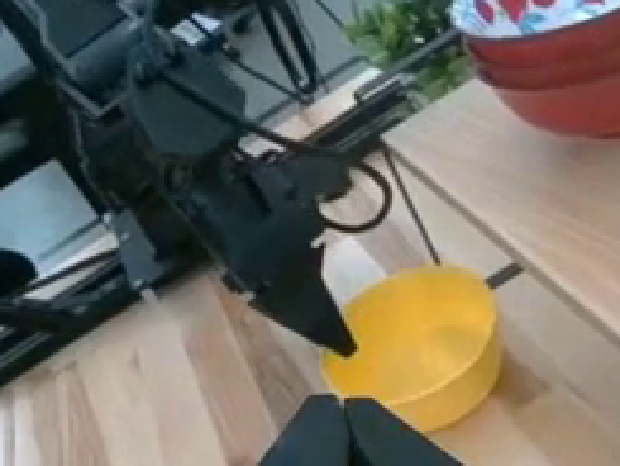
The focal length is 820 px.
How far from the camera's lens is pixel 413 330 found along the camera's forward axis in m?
0.56

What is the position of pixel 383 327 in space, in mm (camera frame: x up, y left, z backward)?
(-65, -49, -565)

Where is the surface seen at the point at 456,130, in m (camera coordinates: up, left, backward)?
(0.058, -0.084, -0.485)

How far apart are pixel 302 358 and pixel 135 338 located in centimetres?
20.2

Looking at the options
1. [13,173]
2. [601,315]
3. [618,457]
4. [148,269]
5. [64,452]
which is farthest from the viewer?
[13,173]

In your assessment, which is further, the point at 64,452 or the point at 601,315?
the point at 64,452

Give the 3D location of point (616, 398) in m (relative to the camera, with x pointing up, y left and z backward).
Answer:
(-0.095, -0.173, -0.473)

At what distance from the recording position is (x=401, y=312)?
566 mm

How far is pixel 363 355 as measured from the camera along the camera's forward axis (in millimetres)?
557

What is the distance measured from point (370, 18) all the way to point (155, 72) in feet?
1.09

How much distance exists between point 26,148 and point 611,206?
1014mm

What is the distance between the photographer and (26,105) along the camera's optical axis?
1206 millimetres

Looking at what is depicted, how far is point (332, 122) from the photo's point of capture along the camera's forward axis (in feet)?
2.85

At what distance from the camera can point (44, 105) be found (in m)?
1.21

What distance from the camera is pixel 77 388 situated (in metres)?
0.73

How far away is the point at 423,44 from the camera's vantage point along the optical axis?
2.410ft

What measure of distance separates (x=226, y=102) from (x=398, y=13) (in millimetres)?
312

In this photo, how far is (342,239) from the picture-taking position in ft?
2.39

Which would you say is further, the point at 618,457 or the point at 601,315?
the point at 618,457

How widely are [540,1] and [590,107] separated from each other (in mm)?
90

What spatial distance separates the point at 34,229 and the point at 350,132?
63.6 centimetres

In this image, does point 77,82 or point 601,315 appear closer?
point 601,315

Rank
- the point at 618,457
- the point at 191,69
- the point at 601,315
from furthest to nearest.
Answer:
1. the point at 191,69
2. the point at 618,457
3. the point at 601,315
